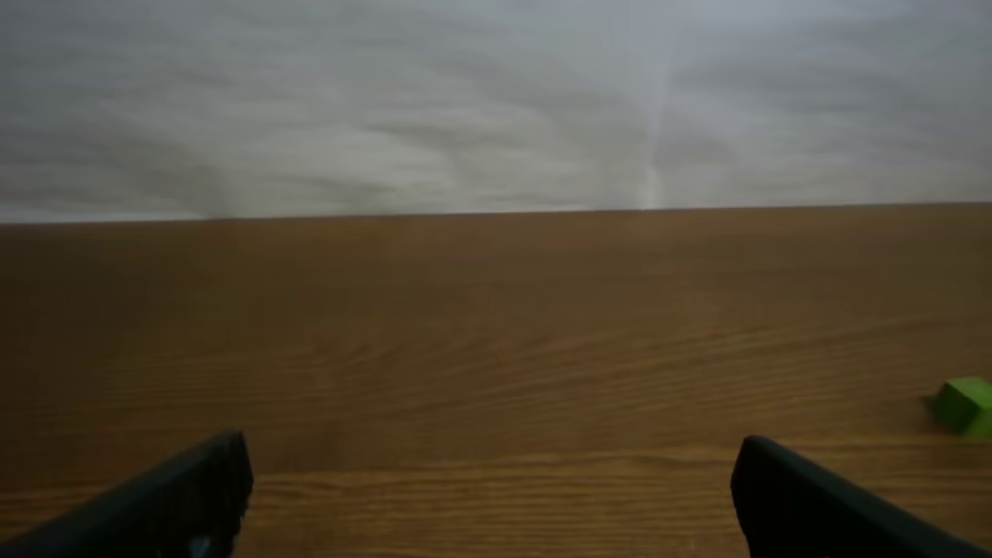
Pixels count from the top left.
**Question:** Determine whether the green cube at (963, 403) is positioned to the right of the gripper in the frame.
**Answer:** Yep.

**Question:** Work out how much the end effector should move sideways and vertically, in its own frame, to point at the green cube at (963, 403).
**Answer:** Shift 0.301 m right and 0.144 m down.

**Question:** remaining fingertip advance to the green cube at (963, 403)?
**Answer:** The green cube at (963, 403): 0.205 m.

